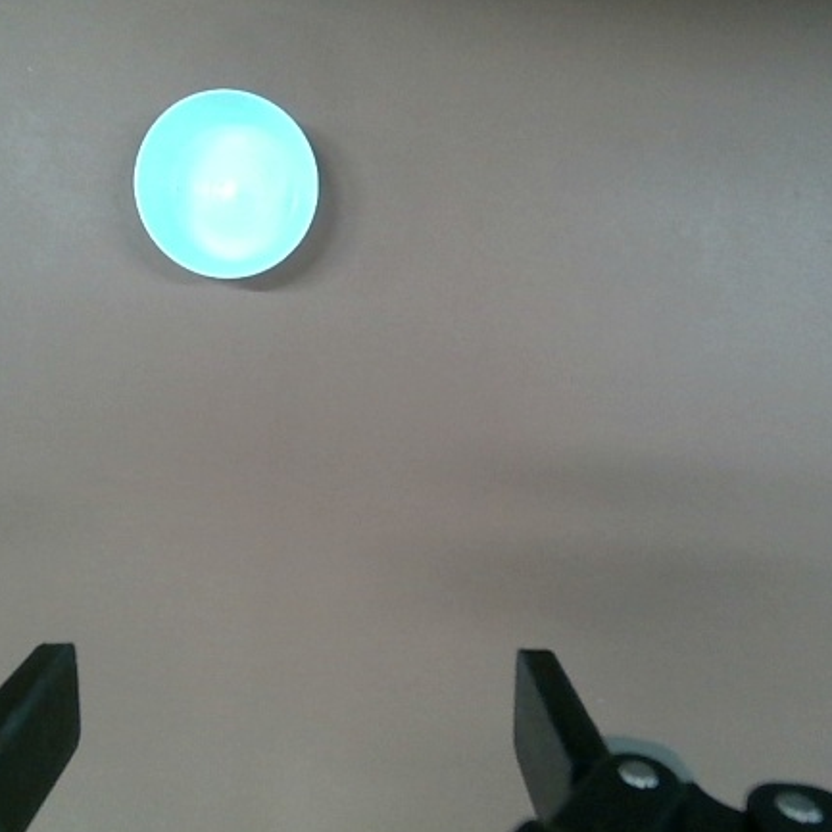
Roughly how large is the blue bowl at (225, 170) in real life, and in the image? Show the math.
True span ≈ 12.1 cm
Opposite edges: (226, 91), (226, 277)
Span in pixels = 277 - 91 = 186 px
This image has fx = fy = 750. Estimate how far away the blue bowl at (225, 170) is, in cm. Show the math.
Depth = focal length · true span / span in pixels = 750 · 12.1 / 186 = 48.8 cm
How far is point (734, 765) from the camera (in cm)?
59.1
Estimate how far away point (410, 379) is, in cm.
54.6
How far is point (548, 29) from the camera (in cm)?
51.4
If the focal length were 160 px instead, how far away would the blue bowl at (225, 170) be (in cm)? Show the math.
Depth = focal length · true span / span in pixels = 160 · 12.1 / 186 = 10.4 cm
